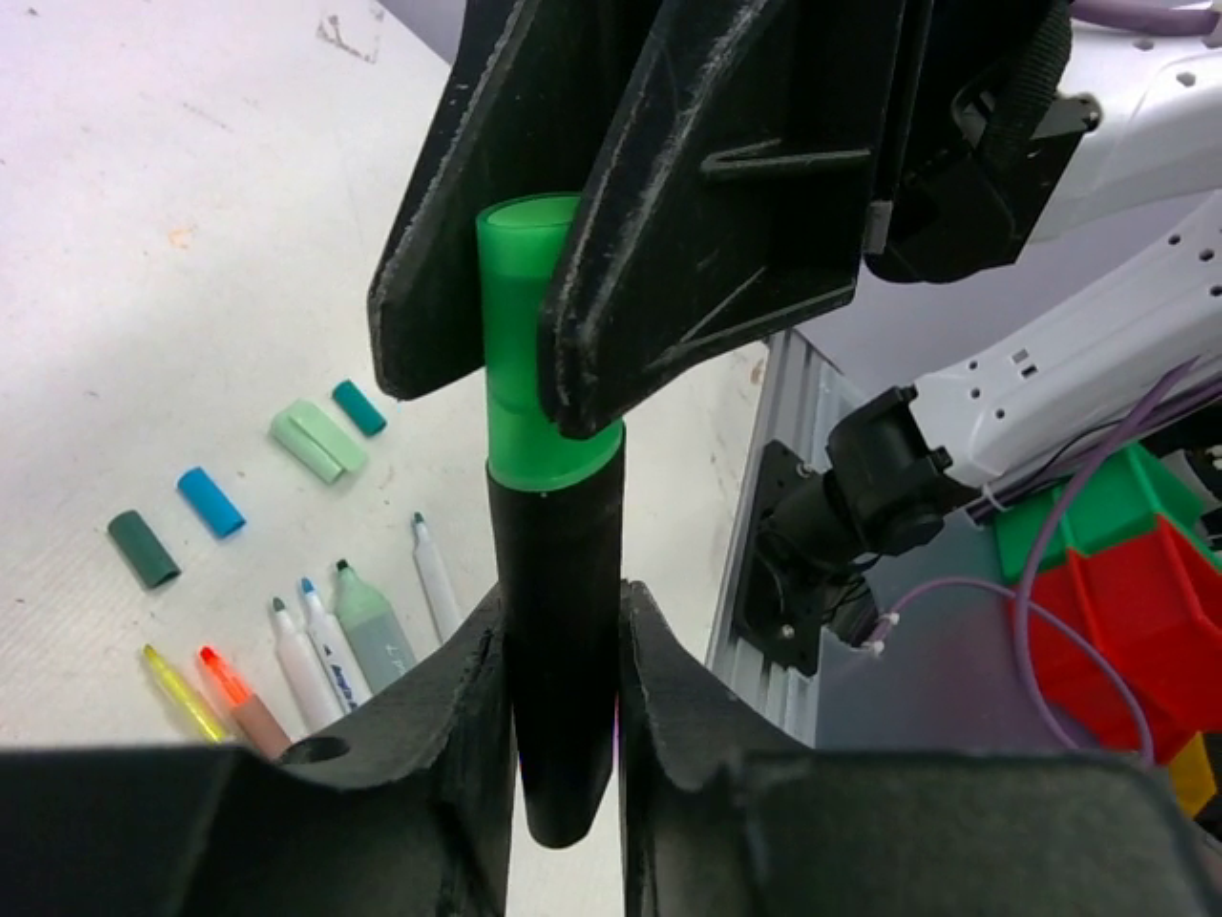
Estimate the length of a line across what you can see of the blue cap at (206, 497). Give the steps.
Actual size ~ 3.2 cm
Edges: (186, 472), (234, 532)
Size in pixels = sqrt((234 - 186)**2 + (532 - 472)**2) = 77 px
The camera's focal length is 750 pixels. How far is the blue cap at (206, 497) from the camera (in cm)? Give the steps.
Distance = focal length * actual size / size in pixels = 750 * 3.2 / 77 = 31.2 cm
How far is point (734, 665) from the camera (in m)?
0.463
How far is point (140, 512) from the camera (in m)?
0.298
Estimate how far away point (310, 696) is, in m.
0.298
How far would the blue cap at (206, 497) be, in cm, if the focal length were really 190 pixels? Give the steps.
Distance = focal length * actual size / size in pixels = 190 * 3.2 / 77 = 7.9 cm
